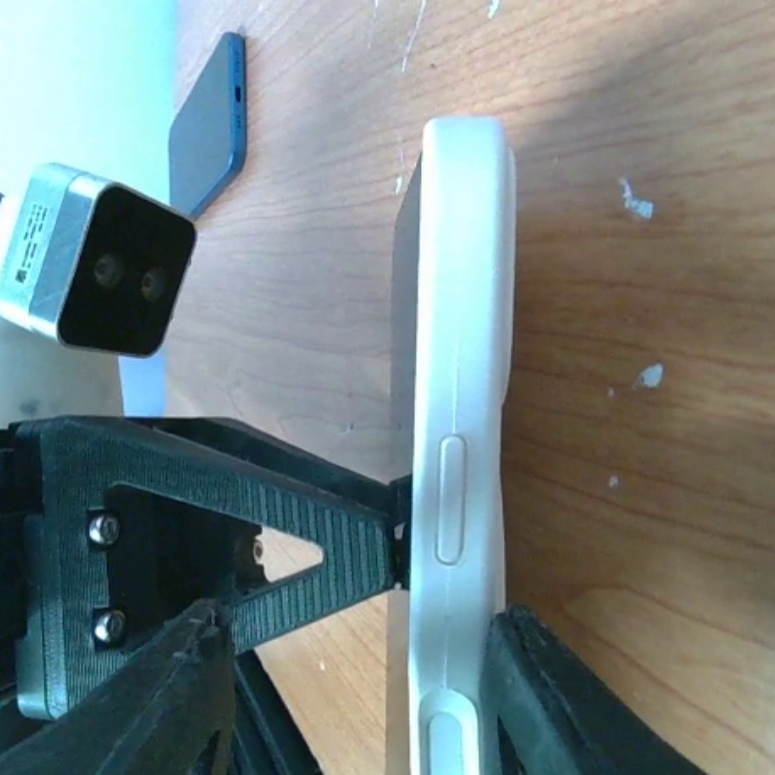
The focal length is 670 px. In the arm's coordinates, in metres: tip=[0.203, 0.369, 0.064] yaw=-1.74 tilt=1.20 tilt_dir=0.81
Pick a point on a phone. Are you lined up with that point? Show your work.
Phone: at (208, 134)
Spot straight below the gripper: (417, 621)
Error right in the picture ~ -0.265 m
Error up in the picture ~ 0.196 m
Picture right, in the arm's axes = (cos(yaw), sin(yaw)) = (cos(-1.74), sin(-1.74)) = (-0.168, -0.986)
Picture up, in the arm's axes = (-sin(yaw), cos(yaw)) = (0.986, -0.168)
Move = error right * picture right + error up * picture up = -0.265 * (-0.168, -0.986) + 0.196 * (0.986, -0.168) = (0.238, 0.228) m
New position = tip + move = (0.203, 0.369) + (0.238, 0.228) = (0.441, 0.597) m
Distance to move = sqrt(0.238**2 + 0.228**2) = 0.330 m
Lined up (within 0.02 m)? 0.330 >= 0.02, so no
